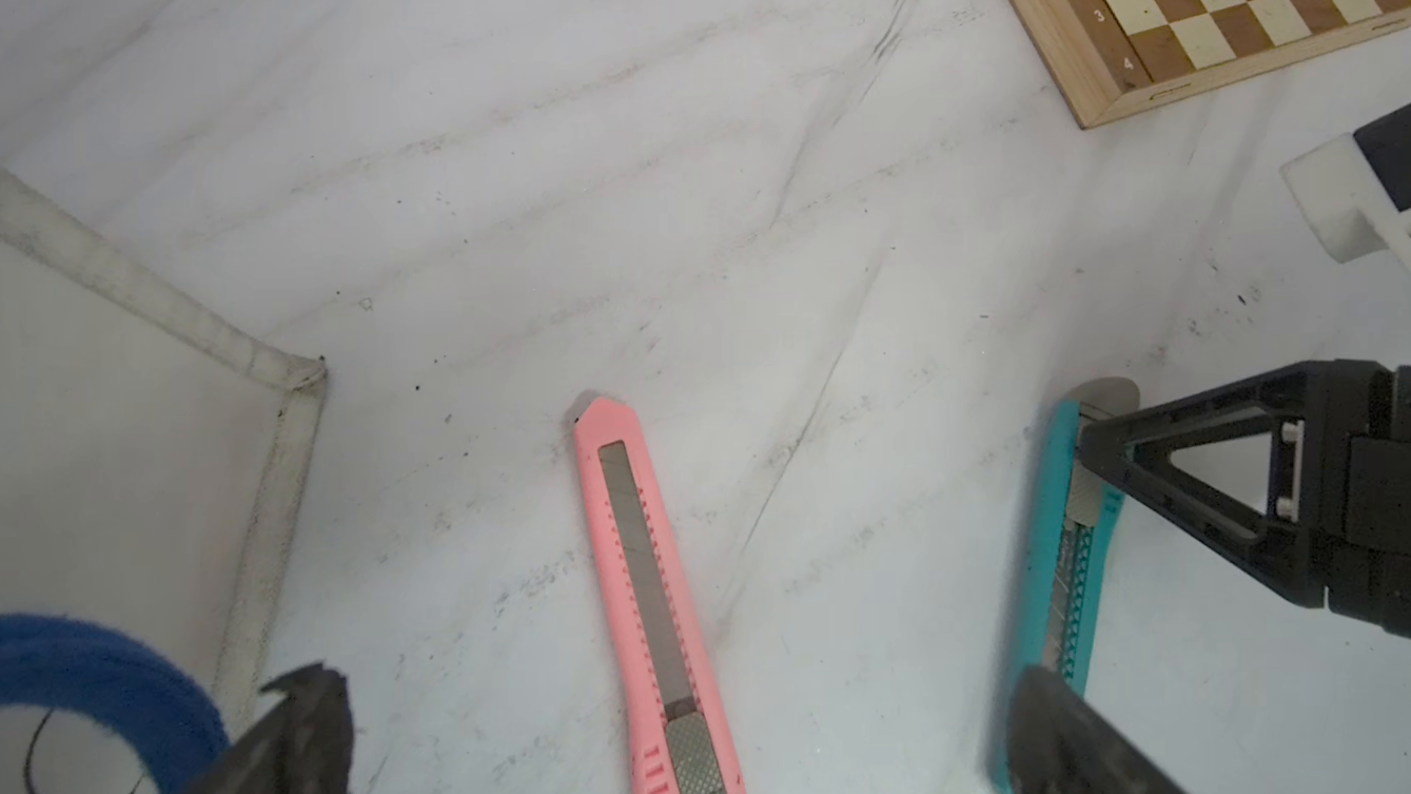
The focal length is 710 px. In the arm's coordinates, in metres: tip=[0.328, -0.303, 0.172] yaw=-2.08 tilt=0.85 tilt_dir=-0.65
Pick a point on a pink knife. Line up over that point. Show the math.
Pink knife: pixel (635, 569)
Where the gripper would land: (611, 644)
Error right in the picture ≈ 0.007 m
Error up in the picture ≈ 0.022 m
Picture right, in the arm's axes = (cos(yaw), sin(yaw)) = (cos(-2.08), sin(-2.08)) = (-0.487, -0.873)
Picture up, in the arm's axes = (-sin(yaw), cos(yaw)) = (0.873, -0.487)
Move = error right × picture right + error up × picture up = 0.007 × (-0.487, -0.873) + 0.022 × (0.873, -0.487) = (0.016, -0.017) m
Target = tip + move = (0.328, -0.303) + (0.016, -0.017) = (0.344, -0.320) m
Length of the move = √(0.016² + (-0.017)²) = 0.023 m
Lined up to begin with (within 0.02 m)? 0.023 ≥ 0.02, so no
